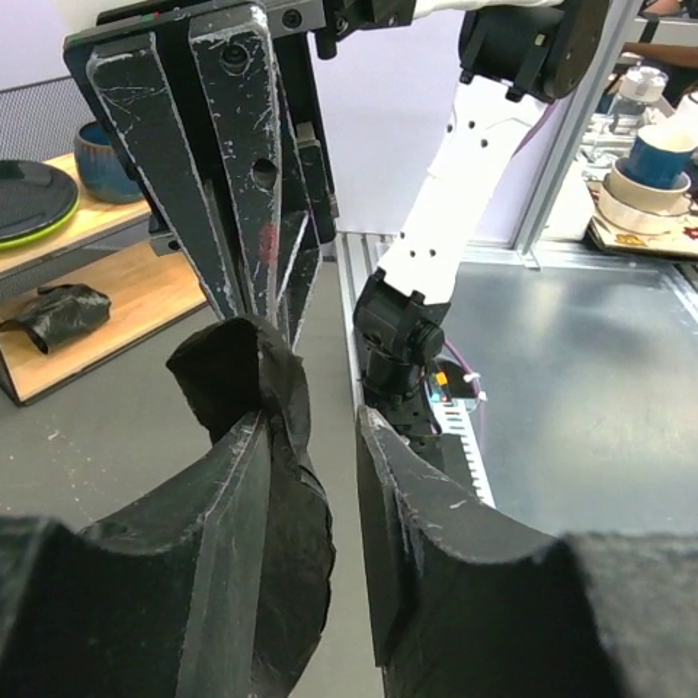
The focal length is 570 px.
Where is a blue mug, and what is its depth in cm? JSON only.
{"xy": [663, 149], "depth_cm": 83.0}
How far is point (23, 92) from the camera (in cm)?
57.7
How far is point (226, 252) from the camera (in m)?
0.178
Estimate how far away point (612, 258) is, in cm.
90.0
